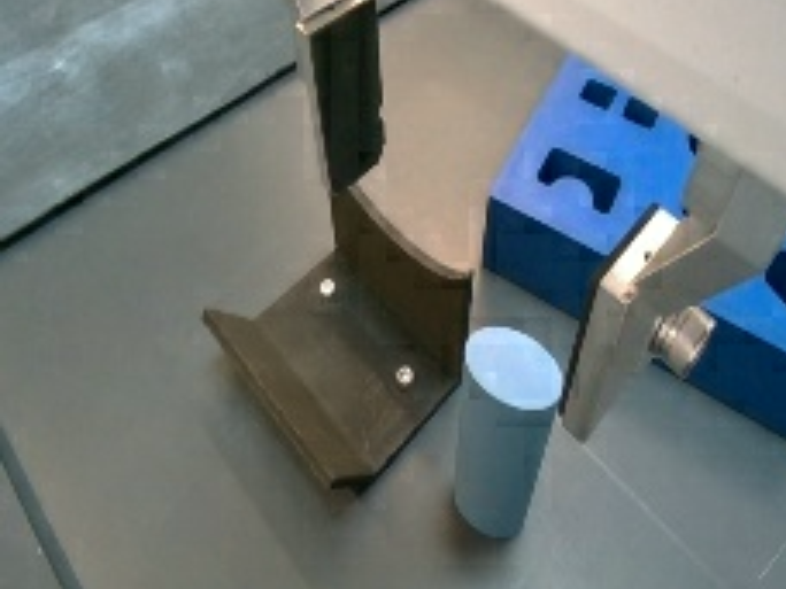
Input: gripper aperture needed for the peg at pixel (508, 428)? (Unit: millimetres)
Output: I'd estimate 40mm.
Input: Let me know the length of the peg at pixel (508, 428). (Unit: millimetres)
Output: I'd say 100mm.
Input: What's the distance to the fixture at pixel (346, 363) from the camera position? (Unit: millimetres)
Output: The camera is 339mm from the fixture at pixel (346, 363).
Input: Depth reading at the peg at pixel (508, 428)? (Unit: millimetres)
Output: Looks like 227mm.
